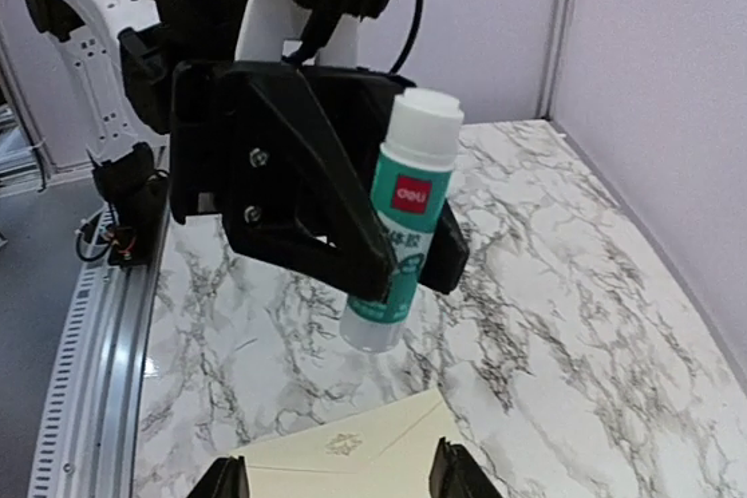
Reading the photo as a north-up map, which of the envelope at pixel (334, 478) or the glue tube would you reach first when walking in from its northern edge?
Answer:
the glue tube
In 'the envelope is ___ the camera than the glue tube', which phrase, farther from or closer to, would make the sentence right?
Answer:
farther from
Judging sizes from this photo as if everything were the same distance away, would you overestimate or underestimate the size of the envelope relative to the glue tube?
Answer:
underestimate
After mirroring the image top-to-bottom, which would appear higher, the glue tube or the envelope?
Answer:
the envelope
